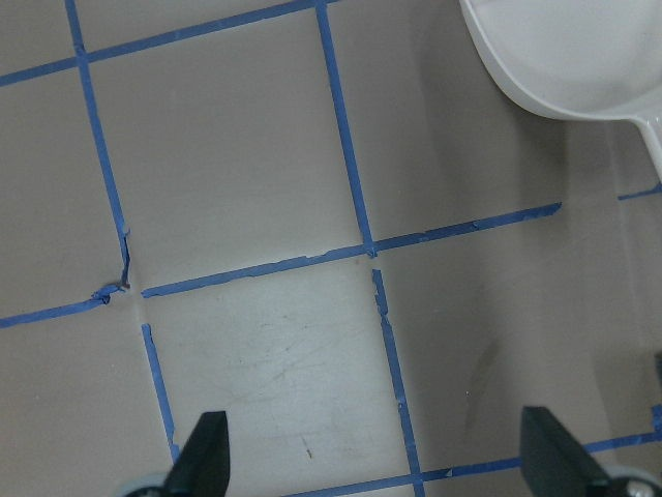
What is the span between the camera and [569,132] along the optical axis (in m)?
0.448

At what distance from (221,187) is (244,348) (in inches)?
6.38

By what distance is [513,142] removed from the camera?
0.452 m

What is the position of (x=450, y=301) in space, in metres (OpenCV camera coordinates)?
(0.114, 0.050, 0.467)

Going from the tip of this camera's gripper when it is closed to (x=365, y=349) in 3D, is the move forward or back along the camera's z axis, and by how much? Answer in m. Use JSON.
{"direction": "forward", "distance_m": 0.316}

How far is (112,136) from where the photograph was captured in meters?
0.475

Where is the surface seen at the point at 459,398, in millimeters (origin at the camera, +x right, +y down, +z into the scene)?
(125, 146, 474)

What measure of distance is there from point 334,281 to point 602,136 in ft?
0.938

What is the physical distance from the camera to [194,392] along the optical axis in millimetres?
491

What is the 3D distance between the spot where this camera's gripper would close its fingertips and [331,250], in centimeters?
31.6

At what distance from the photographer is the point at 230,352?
0.485 m

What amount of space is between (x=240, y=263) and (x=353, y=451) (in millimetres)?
222

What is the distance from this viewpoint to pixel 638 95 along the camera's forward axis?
439 millimetres

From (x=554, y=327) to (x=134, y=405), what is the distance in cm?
42.9

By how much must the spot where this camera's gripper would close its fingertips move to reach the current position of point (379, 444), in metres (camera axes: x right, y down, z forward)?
(0.033, 0.138, 0.323)

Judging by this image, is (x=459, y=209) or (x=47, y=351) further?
(x=47, y=351)

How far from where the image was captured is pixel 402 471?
1.588 ft

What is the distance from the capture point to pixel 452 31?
17.63 inches

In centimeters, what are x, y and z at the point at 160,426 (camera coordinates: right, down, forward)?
(-17.9, 18.2, 49.6)

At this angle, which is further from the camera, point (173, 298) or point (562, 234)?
point (173, 298)

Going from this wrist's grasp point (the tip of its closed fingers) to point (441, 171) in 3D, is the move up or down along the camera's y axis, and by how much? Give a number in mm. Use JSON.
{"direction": "up", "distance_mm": 133}

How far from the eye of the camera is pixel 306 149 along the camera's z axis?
0.464 m

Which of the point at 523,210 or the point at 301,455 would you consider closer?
the point at 523,210

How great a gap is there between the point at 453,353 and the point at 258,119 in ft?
0.976

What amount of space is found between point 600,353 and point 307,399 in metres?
0.289
